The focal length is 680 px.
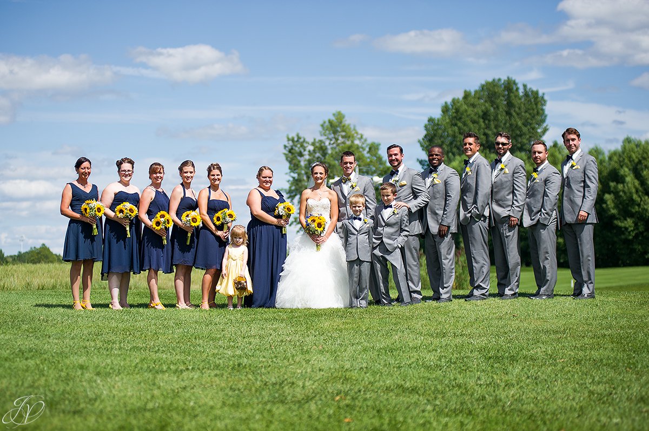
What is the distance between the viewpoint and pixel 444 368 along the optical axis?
21.6 feet

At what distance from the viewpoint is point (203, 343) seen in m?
7.71

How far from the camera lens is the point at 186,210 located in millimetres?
11289

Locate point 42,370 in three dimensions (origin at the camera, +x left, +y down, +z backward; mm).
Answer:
(2518, 1391, -6117)

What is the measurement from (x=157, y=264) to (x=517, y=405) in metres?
7.13

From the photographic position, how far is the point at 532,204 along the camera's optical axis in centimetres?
1173

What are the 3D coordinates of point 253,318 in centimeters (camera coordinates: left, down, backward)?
(100, 146, -964)

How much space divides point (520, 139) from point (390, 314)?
55.4 meters

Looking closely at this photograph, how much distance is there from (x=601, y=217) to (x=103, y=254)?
33.2m

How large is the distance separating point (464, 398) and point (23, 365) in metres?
3.97

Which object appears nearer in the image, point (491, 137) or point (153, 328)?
point (153, 328)

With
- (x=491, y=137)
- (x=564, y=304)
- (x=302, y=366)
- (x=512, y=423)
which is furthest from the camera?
(x=491, y=137)

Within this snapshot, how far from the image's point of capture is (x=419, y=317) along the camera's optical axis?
972 cm

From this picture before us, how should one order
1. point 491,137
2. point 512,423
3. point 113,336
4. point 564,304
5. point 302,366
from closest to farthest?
point 512,423, point 302,366, point 113,336, point 564,304, point 491,137

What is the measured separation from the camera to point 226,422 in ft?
15.8

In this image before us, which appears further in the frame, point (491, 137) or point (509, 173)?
point (491, 137)

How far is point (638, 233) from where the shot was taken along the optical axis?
37.7 metres

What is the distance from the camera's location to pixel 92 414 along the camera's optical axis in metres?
4.96

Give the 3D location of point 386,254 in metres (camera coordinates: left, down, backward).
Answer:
(-1.02, 0.63, -11.12)

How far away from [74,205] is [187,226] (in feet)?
5.85

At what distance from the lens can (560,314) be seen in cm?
988

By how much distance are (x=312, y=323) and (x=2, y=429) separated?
16.2 ft

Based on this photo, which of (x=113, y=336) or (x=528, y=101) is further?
(x=528, y=101)
